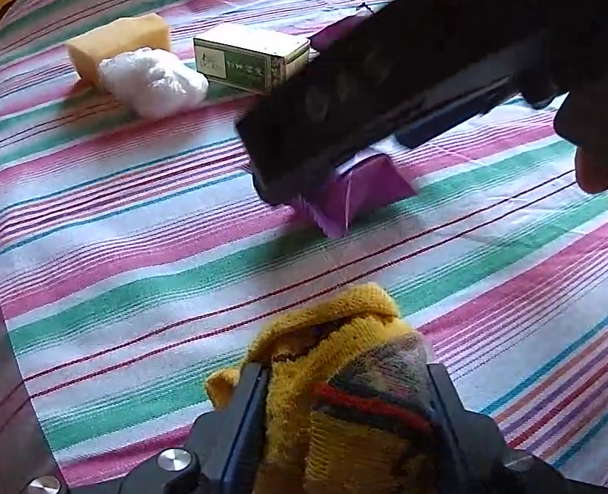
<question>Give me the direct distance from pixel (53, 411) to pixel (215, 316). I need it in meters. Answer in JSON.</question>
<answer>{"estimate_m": 0.070}</answer>
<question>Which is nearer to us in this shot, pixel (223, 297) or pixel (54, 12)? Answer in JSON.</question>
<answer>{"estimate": "pixel (223, 297)"}</answer>
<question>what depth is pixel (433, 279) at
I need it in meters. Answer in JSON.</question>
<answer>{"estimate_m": 0.170}</answer>
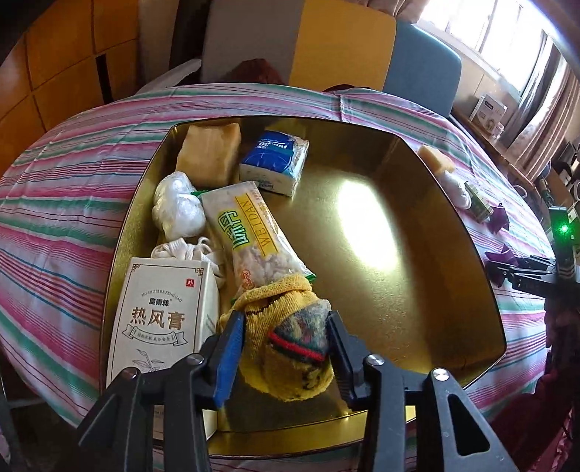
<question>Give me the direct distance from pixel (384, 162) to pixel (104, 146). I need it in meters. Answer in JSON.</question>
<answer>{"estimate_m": 0.422}</answer>
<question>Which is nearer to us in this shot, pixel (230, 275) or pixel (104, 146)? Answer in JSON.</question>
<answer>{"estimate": "pixel (230, 275)"}</answer>
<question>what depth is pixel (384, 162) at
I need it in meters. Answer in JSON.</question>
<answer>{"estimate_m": 0.269}</answer>
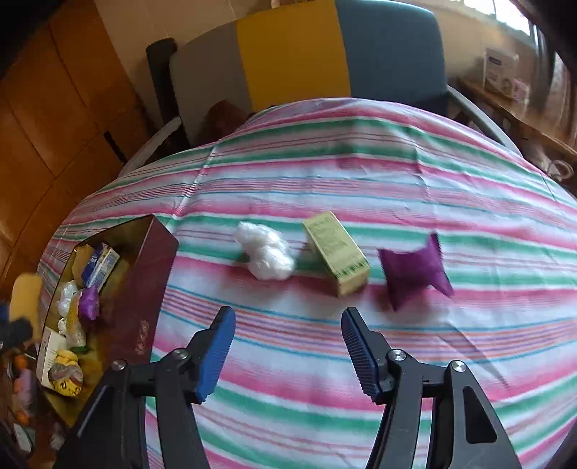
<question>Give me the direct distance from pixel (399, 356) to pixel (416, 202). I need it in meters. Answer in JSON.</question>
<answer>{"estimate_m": 0.205}</answer>
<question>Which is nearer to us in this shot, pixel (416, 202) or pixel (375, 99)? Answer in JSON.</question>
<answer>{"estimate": "pixel (416, 202)"}</answer>
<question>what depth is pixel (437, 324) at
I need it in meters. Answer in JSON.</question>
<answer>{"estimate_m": 0.148}</answer>
